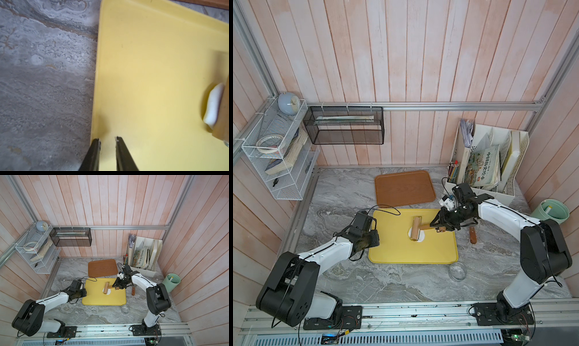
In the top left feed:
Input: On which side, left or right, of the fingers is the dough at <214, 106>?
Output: right
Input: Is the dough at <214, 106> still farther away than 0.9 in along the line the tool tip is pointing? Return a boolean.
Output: true
